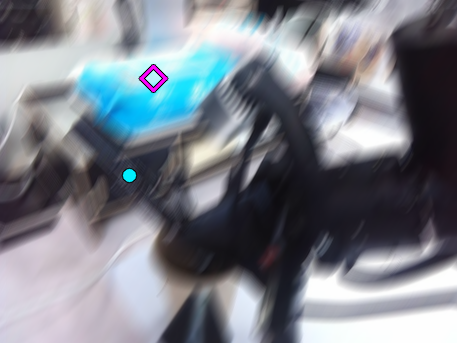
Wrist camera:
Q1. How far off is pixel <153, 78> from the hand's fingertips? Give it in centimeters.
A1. 31.2cm

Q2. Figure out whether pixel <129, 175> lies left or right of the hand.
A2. Left

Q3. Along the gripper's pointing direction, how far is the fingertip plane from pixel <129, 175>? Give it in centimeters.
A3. 12.7cm

